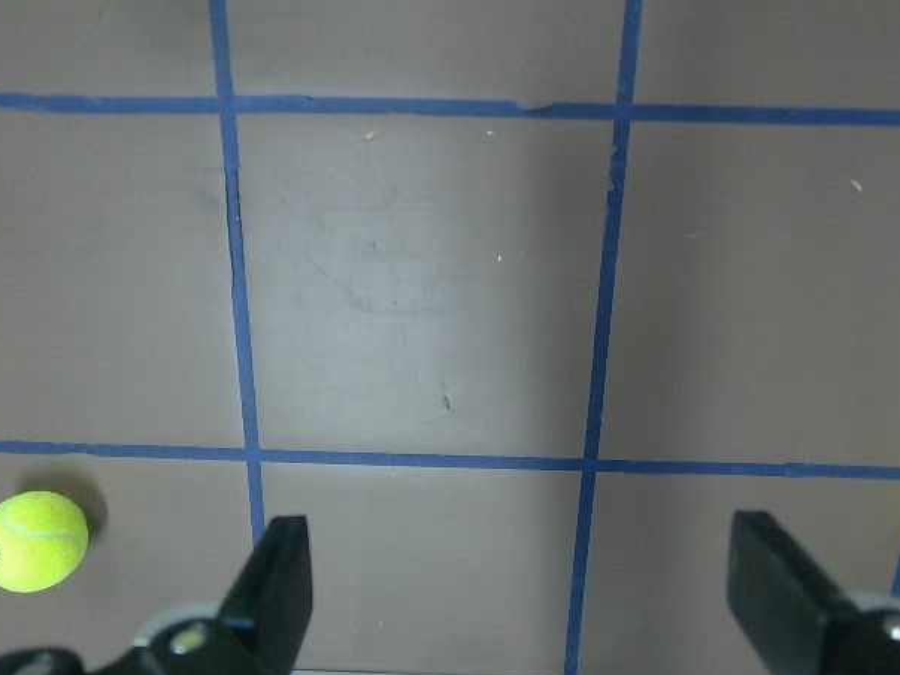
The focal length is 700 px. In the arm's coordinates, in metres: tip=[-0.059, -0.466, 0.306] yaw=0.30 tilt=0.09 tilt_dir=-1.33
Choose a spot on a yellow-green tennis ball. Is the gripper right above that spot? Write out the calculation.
Yellow-green tennis ball: at (33, 536)
Where the gripper would land: (498, 276)
Error right in the image: about -0.311 m
Error up in the image: about -0.158 m
Image right, in the arm's axes = (cos(yaw), sin(yaw)) = (cos(0.30), sin(0.30)) = (0.955, 0.296)
Image up, in the arm's axes = (-sin(yaw), cos(yaw)) = (-0.296, 0.955)
Move = error right * image right + error up * image up = -0.311 * (0.955, 0.296) + (-0.158) * (-0.296, 0.955) = (-0.250, -0.243) m
Goal = tip + move = (-0.059, -0.466) + (-0.250, -0.243) = (-0.309, -0.709) m
Length of the move = sqrt((-0.250)^2 + (-0.243)^2) = 0.349 m
Lined up (within 0.02 m)? 0.349 >= 0.02, so no
